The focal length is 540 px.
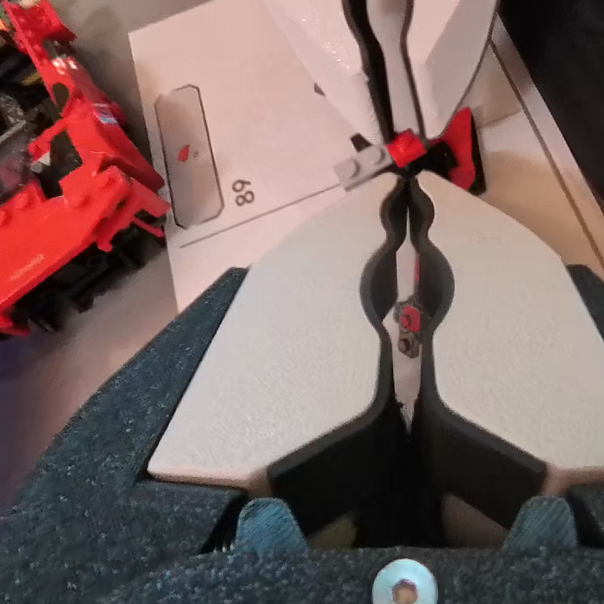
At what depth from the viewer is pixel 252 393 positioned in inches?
3.12

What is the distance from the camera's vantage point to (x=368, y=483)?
0.079 metres

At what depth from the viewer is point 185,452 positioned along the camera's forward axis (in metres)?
0.074

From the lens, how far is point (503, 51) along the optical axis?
0.504 ft

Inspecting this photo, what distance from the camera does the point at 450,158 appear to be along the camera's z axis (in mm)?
142

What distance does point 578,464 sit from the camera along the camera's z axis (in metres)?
0.063

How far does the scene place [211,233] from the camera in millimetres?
180

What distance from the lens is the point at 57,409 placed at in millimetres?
189

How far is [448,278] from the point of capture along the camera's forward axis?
0.091 meters
